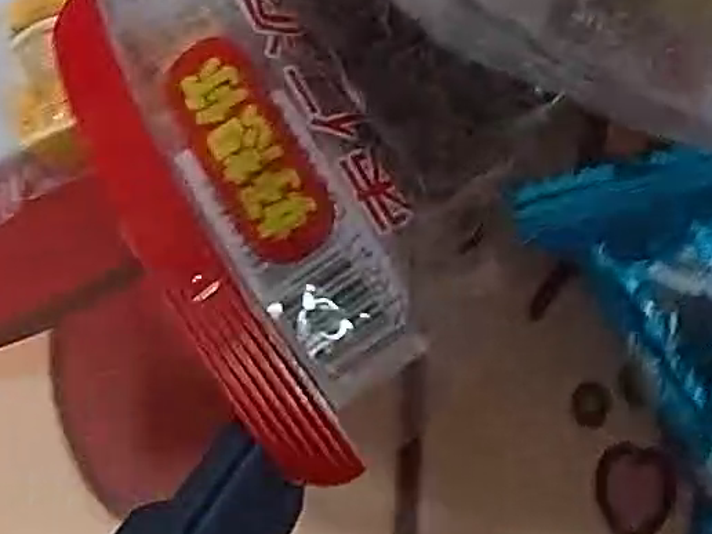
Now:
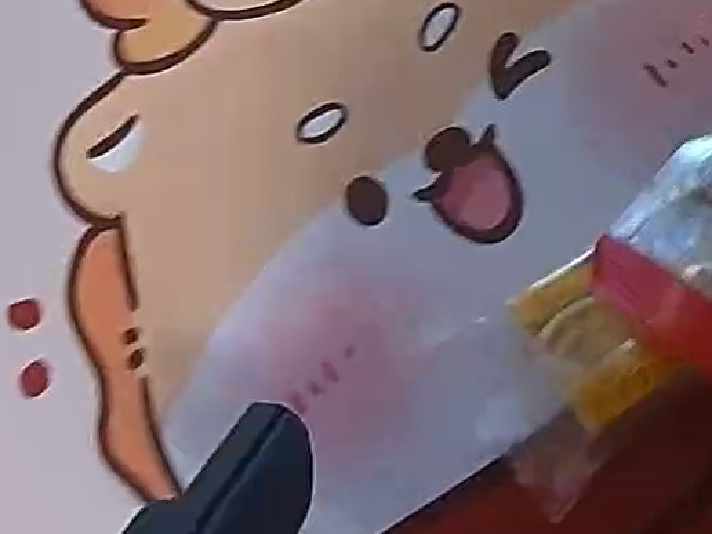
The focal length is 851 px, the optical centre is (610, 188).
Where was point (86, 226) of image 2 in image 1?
out of view
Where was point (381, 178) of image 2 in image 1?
out of view
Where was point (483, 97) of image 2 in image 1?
out of view
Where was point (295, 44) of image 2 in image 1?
out of view
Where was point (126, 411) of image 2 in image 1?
out of view
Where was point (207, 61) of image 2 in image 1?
out of view
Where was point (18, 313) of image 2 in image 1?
out of view
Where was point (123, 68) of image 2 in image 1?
out of view
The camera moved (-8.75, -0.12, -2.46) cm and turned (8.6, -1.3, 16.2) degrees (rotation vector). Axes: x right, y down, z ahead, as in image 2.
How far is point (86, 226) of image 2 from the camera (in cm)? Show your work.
In image 1: out of view, so can't triangulate
Estimated depth ≈ 15.8 cm
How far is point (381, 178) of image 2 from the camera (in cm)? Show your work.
In image 1: out of view, so can't triangulate
Estimated depth ≈ 16.5 cm
